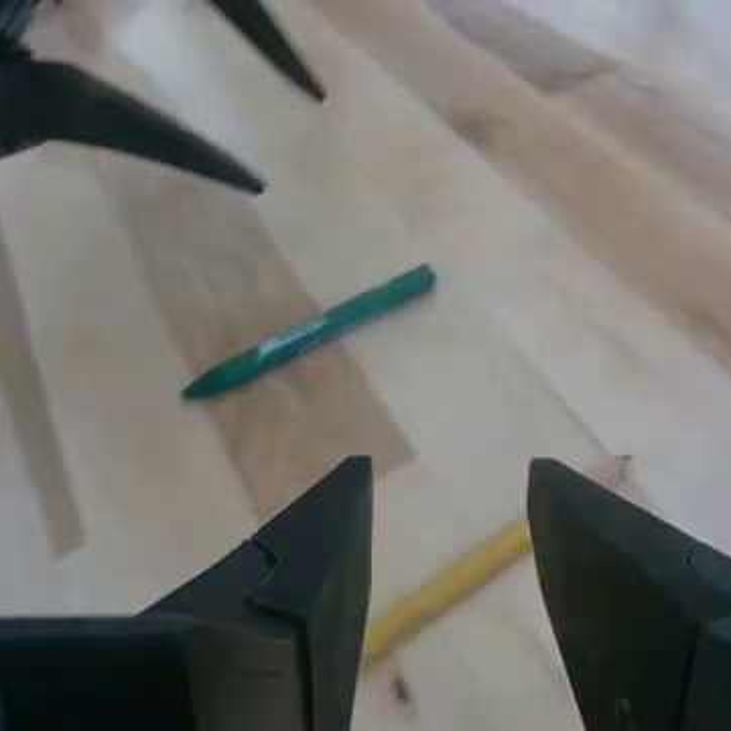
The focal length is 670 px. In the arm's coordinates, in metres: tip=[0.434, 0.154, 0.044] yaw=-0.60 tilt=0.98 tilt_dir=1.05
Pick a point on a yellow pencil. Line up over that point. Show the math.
Yellow pencil: pixel (443, 589)
Going straight down, the gripper lands at: (462, 593)
Offset right in the picture ≈ -0.004 m
Offset up in the picture ≈ 0.001 m
Picture right, in the arm's axes = (cos(yaw), sin(yaw)) = (cos(-0.60), sin(-0.60)) = (0.825, -0.565)
Picture up, in the arm's axes = (-sin(yaw), cos(yaw)) = (0.565, 0.825)
Move = offset right * picture right + offset up * picture up = -0.004 * (0.825, -0.565) + 0.001 * (0.565, 0.825) = (-0.003, 0.003) m
New position = tip + move = (0.434, 0.154) + (-0.003, 0.003) = (0.431, 0.157) m
Length of the move = sqrt((-0.003)^2 + 0.003^2) = 0.004 m
Lined up to begin with (within 0.02 m)? 0.004 < 0.02, so yes
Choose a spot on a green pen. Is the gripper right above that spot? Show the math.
Green pen: pixel (311, 331)
Going straight down, the gripper lands at: (462, 593)
Offset right in the picture ≈ -0.041 m
Offset up in the picture ≈ 0.082 m
Picture right, in the arm's axes = (cos(yaw), sin(yaw)) = (cos(-0.60), sin(-0.60)) = (0.825, -0.565)
Picture up, in the arm's axes = (-sin(yaw), cos(yaw)) = (0.565, 0.825)
Move = offset right * picture right + offset up * picture up = -0.041 * (0.825, -0.565) + 0.082 * (0.565, 0.825) = (0.013, 0.091) m
New position = tip + move = (0.434, 0.154) + (0.013, 0.091) = (0.447, 0.245) m
Length of the move = sqrt(0.013^2 + 0.091^2) = 0.092 m
Lined up (within 0.02 m)? 0.092 >= 0.02, so no
